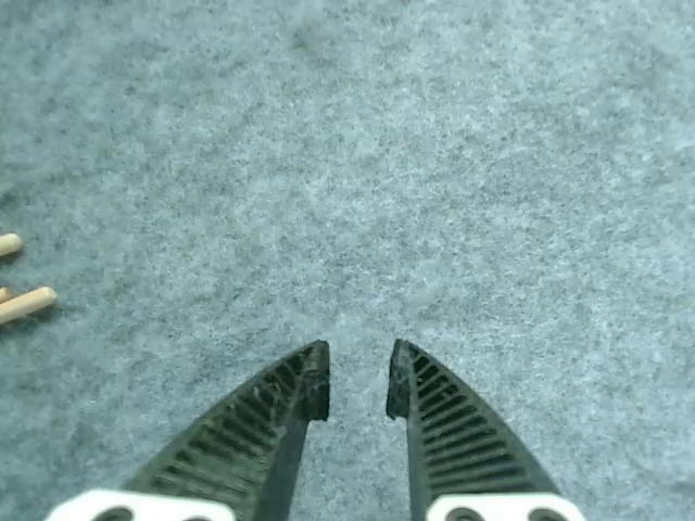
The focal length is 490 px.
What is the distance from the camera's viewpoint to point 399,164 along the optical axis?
161 millimetres

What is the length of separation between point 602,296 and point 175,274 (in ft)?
0.43

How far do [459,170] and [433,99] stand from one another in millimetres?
28

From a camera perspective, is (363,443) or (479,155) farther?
(479,155)

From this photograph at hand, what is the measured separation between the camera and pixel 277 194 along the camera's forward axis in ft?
0.52

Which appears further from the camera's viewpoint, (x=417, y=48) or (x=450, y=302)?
(x=417, y=48)

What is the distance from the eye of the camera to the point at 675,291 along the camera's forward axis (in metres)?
0.15

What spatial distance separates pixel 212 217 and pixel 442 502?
0.11 m

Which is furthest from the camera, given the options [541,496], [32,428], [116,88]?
[116,88]

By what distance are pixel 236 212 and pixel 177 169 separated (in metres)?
0.02

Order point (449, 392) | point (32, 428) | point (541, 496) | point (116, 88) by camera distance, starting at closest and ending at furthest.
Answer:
point (541, 496) → point (449, 392) → point (32, 428) → point (116, 88)

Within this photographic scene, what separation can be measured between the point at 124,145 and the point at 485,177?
0.12 meters

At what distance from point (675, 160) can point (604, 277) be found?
1.95 inches

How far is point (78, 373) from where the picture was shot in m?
0.14

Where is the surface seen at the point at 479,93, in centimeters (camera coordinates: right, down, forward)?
(4.1, -5.8, 16.9)

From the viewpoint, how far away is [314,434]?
0.460ft

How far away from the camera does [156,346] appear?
0.14 meters

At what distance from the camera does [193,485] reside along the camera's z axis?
3.10 inches

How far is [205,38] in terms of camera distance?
0.17m

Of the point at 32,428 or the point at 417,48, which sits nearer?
the point at 32,428

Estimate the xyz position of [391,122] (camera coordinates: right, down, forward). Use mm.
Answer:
(11, -47, 165)

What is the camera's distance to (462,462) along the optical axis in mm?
86

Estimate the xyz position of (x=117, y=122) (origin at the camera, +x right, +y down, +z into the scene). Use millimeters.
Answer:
(-80, -46, 163)
